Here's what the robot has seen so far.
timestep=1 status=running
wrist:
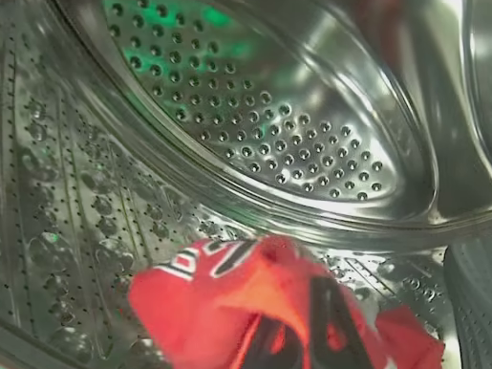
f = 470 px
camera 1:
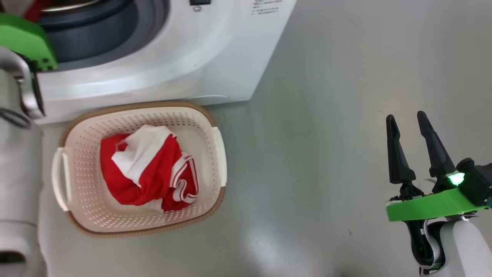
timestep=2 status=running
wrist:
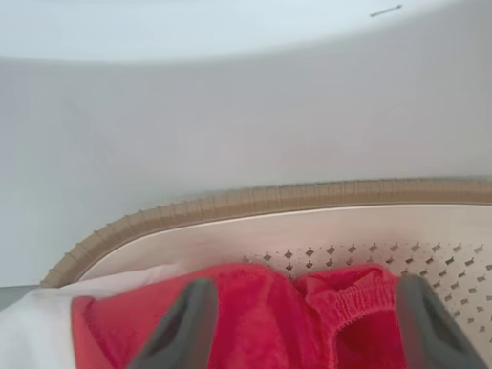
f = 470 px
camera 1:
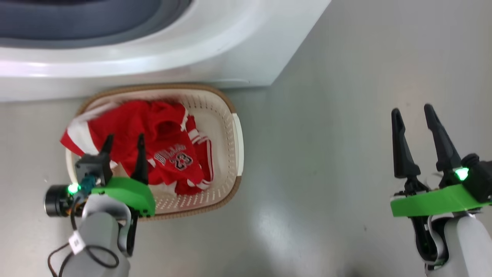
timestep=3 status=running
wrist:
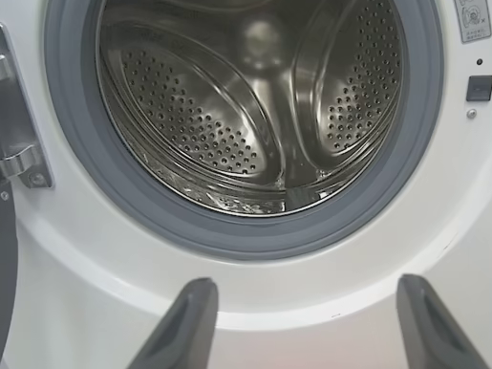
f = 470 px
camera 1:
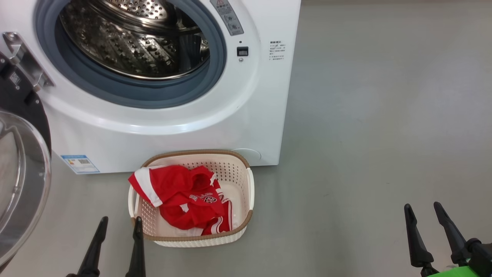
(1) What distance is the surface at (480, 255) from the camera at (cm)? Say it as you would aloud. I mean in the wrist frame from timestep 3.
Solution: forty-five centimetres
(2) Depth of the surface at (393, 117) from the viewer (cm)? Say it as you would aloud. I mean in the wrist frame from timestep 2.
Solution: twenty-two centimetres
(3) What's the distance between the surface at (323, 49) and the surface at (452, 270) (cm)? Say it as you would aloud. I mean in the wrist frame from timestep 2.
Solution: seventeen centimetres
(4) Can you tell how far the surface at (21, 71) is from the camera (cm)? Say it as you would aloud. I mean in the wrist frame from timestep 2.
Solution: nineteen centimetres
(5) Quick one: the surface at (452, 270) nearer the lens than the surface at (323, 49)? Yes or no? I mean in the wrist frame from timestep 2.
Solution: no
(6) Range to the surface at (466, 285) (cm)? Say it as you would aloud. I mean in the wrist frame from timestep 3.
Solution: forty-seven centimetres
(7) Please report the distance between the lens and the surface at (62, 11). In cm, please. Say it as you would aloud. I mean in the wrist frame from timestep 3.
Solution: forty-two centimetres
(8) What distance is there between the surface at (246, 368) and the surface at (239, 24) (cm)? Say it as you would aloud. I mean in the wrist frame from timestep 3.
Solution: fifty-two centimetres
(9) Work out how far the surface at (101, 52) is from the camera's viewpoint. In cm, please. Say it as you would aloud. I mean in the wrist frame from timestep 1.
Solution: forty-three centimetres
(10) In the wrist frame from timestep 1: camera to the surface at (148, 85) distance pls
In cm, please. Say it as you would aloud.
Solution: forty-three centimetres
